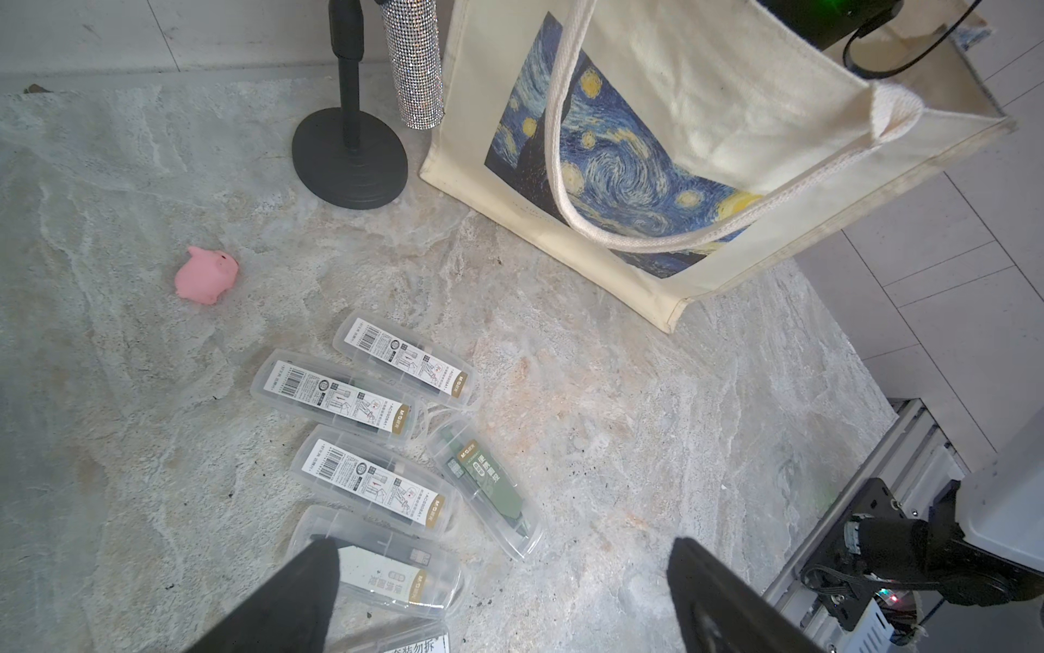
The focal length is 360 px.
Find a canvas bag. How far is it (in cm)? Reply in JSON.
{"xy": [708, 110], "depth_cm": 21.7}
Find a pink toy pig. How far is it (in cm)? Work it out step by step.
Pixel: (204, 277)
Opposite edges: (198, 302), (213, 251)
Span in pixels = √((213 - 198)² + (302 - 251)²) = 53 px
Physical span ≈ 4.0 cm
Depth = focal length × physical span / span in pixels = 360 × 4.0 / 53 = 27.2 cm
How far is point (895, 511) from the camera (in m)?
0.471
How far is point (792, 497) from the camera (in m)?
0.440
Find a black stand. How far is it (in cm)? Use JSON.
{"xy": [349, 155], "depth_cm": 37.0}
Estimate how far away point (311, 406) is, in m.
0.288
